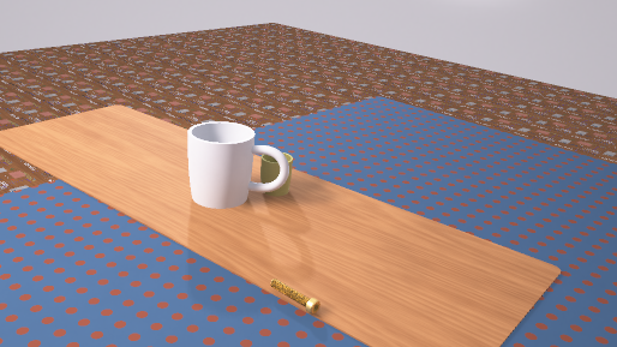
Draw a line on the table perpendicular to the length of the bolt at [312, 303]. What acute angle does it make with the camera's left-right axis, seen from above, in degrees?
51
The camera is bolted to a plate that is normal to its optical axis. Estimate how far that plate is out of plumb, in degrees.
23
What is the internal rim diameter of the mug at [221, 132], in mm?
65
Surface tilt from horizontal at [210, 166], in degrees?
88
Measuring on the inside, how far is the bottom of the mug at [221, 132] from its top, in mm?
72
